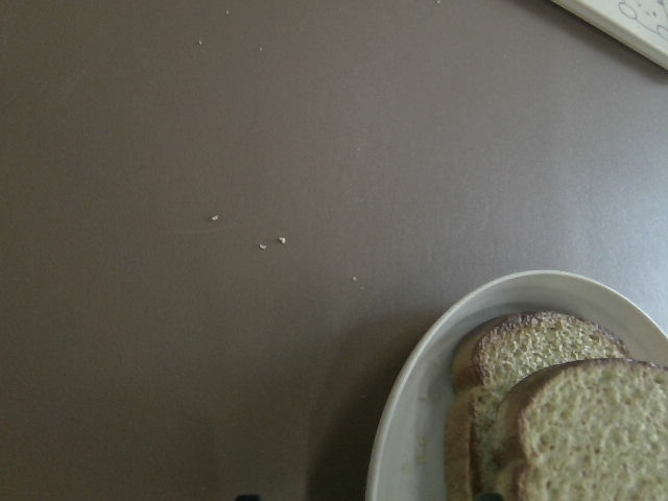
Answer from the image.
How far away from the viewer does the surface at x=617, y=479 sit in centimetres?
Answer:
17.3 centimeters.
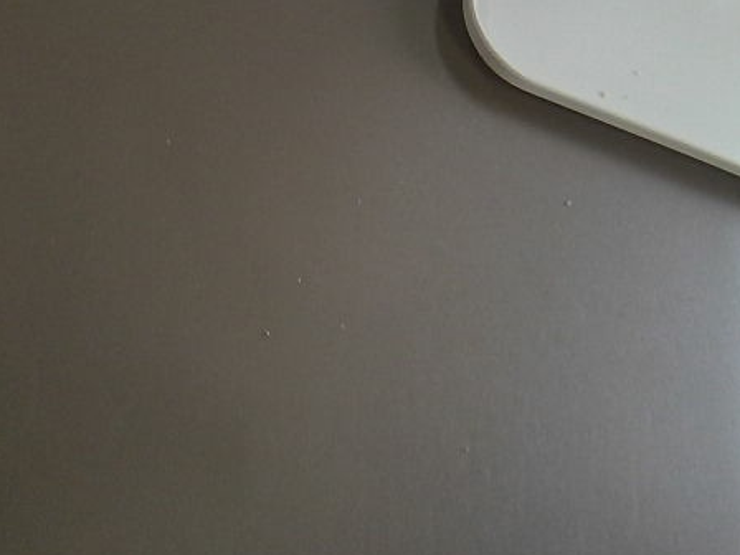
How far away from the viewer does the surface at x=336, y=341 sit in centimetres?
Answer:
26.3 centimeters.
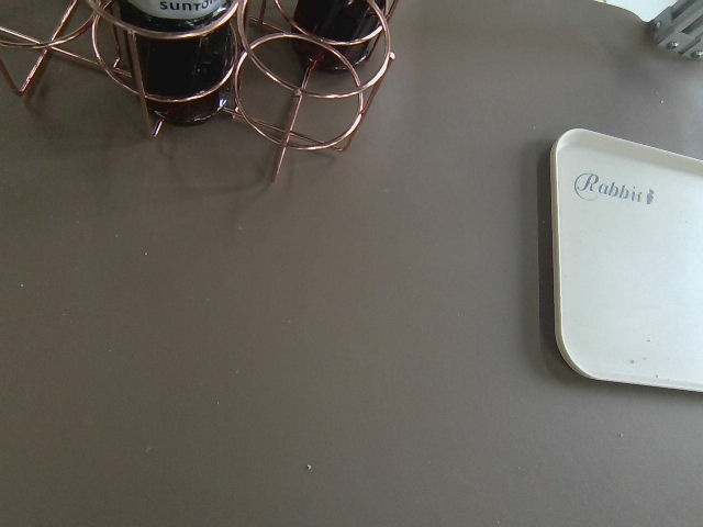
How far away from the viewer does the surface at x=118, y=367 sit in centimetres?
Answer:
31.8 centimeters.
